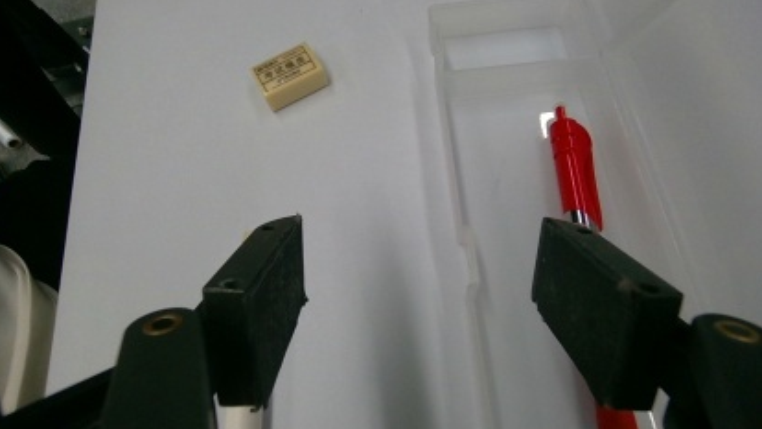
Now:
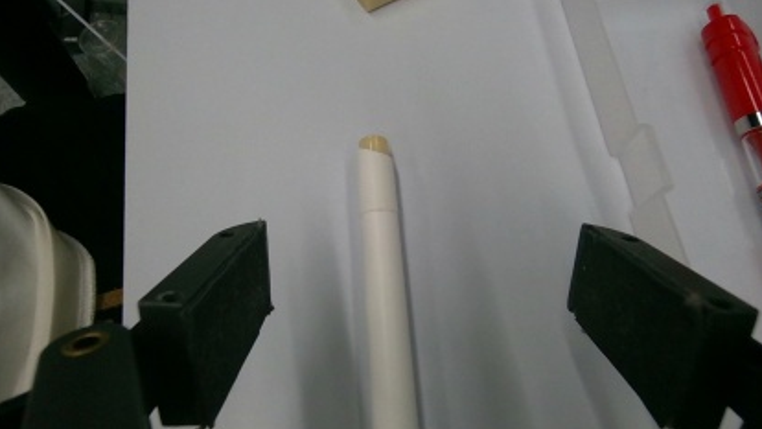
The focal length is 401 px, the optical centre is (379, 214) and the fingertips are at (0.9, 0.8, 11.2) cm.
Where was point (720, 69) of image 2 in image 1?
[558, 164]
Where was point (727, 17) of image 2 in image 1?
[566, 120]
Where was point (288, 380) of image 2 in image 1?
out of view
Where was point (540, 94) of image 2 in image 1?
[407, 186]
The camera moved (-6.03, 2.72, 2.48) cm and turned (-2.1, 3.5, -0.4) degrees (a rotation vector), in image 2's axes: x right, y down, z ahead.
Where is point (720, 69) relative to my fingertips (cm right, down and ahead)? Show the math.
Same point in image 1: (558, 164)
Lens distortion: small
With the camera's turn undone = (558, 164) rotated by (2.1, -3.5, 0.4) degrees = (531, 152)
Parallax in x = 531 − 720 = -189 px
Pixels from centre = 531 − 379 = 152 px
Depth = (focal length × move right − pixels from centre × move ahead) / parallax = (401 × (-6.03) − 152 × 2.48) / (-189) = (-2418.03 − 376.96) / (-189) = -2794.99 / (-189) = 14.8 cm
Right of the camera = (x − centre x) × depth / focal length = (720 − 379) × 14.8 / 401 = 12.6 cm
Down from the camera = (y − centre y) × depth / focal length = (69 − 214) × 14.8 / 401 = -5.4 cm
Offset = (right, down, depth) − fingertips = (12.6, -5.4, 14.8) − (0.9, 0.8, 11.2) = (11.7, -6.2, 3.6) cm
Between the fingers? no
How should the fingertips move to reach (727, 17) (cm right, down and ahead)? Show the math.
Same point in image 1: (566, 120)
Lens distortion: small
With the camera's turn undone = (566, 120) rotated by (2.1, -3.5, 0.4) degrees = (539, 108)
Parallax in x = 539 − 727 = -188 px
Pixels from centre = 539 − 379 = 160 px
Depth = (focal length × move right − pixels from centre × move ahead) / parallax = (401 × (-6.03) − 160 × 2.48) / (-188) = (-2418.03 − 396.8) / (-188) = -2814.83 / (-188) = 15.0 cm
Right of the camera = (x − centre x) × depth / focal length = (727 − 379) × 15.0 / 401 = 13.0 cm
Down from the camera = (y − centre y) × depth / focal length = (17 − 214) × 15.0 / 401 = -7.4 cm
Offset = (right, down, depth) − fingertips = (13.0, -7.4, 15.0) − (0.9, 0.8, 11.2) = (12.1, -8.2, 3.8) cm
Between the fingers? no
